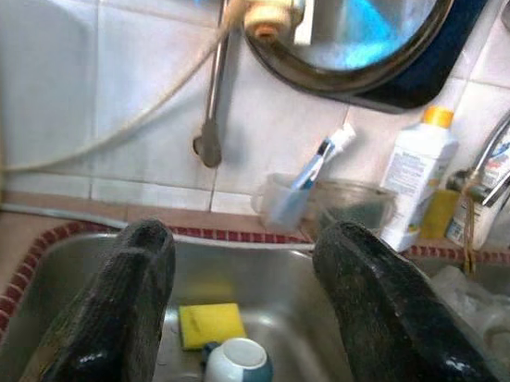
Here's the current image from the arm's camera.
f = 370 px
If you stuck a marker halfway between the yellow sponge and the orange cap at <438, 117>, which side of the marker would the orange cap at <438, 117> be on, left or right?

right

If someone pokes the left side of the yellow sponge from the camera's perspective, does it slide closer or farther with respect to the orange cap at <438, 117>?

closer

